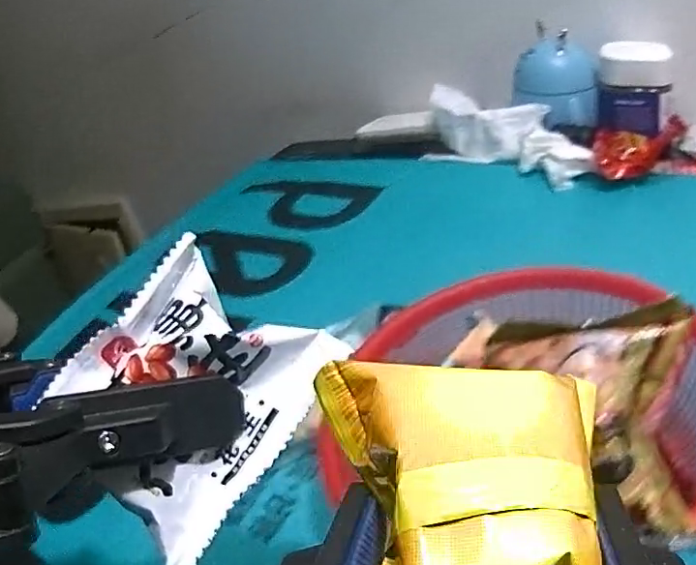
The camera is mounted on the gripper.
[INFO] the surface at (206, 467) vs the surface at (469, 441) farther: The surface at (206, 467).
[INFO] straight-line distance the surface at (407, 181) to the surface at (206, 467): 0.444 metres.
[INFO] lens-to-surface at (407, 181) distance: 0.558 metres.
